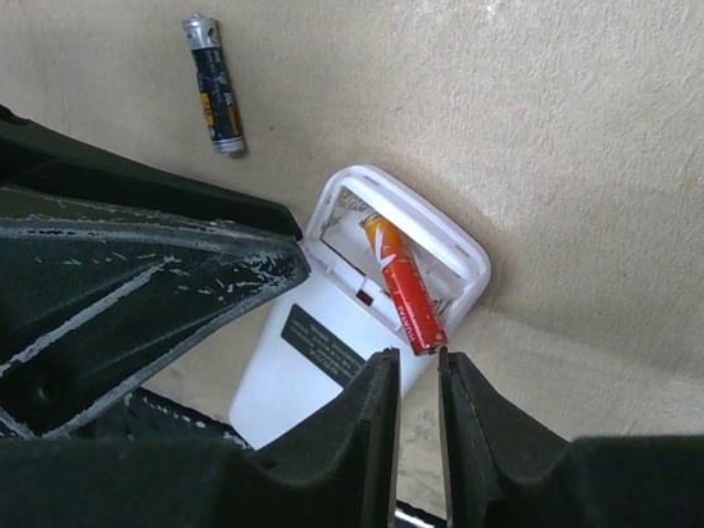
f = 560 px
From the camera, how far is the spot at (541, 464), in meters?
around 0.070 meters
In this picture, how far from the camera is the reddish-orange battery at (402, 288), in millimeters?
around 154 millimeters
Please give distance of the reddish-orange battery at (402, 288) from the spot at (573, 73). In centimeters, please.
around 7.1 centimeters
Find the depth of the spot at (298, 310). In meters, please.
around 0.186 meters
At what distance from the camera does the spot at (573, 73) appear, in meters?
around 0.127 meters
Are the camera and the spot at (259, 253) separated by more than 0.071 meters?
yes
